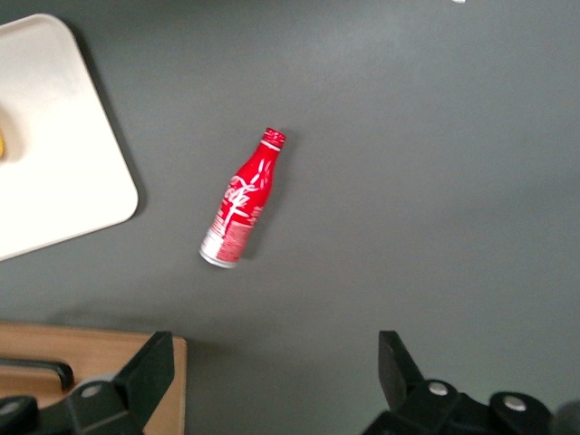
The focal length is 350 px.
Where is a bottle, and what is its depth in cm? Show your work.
Location: (246, 195)
Edge pixels: (215, 265), (275, 130)
Apparent size = sqrt((275 - 215)^2 + (265 - 130)^2) = 148 px
Actual size ≈ 18.8 cm
Distance = focal length * actual size / apparent size = 350 * 18.8 / 148 = 44.5 cm
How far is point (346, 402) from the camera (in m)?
0.547
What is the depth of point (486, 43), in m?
0.442
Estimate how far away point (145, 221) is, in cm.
47.6
